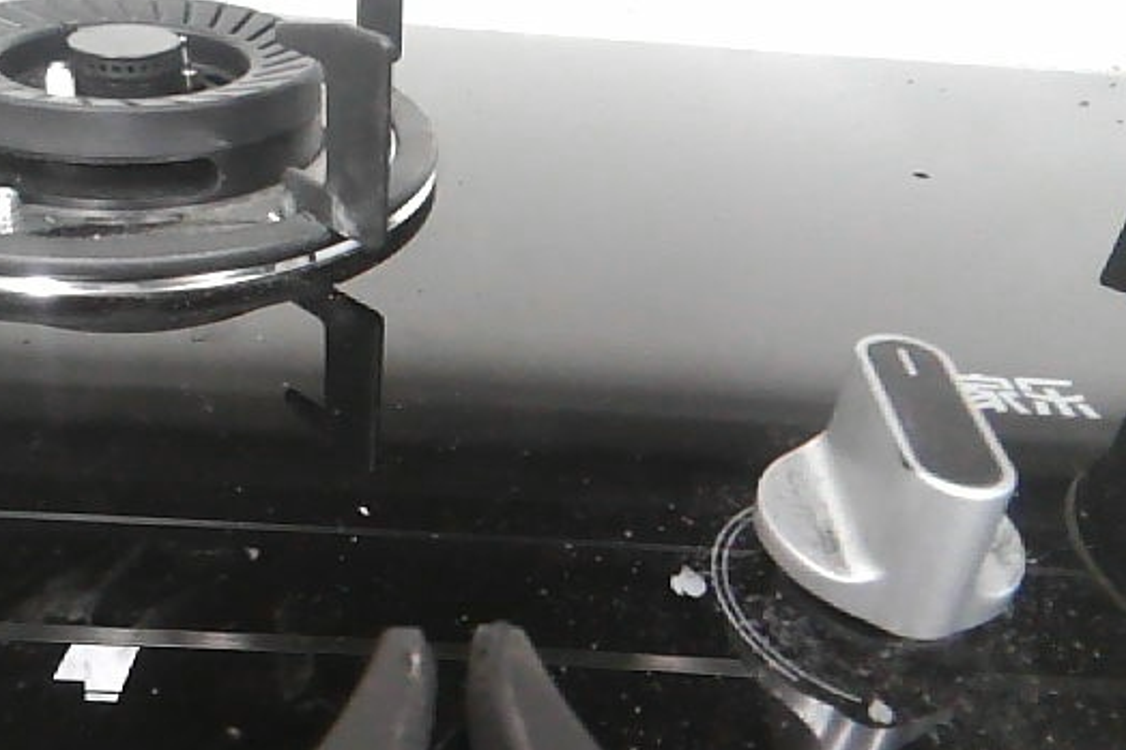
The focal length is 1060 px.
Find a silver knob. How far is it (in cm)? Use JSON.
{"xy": [882, 516], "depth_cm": 16.1}
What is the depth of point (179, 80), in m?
0.307
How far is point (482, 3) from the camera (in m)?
0.536
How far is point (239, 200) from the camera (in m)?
0.281
